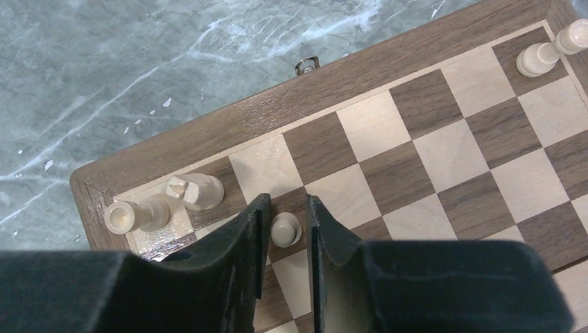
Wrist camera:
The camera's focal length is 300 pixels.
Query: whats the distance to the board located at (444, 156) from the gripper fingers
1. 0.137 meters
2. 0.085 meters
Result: 2
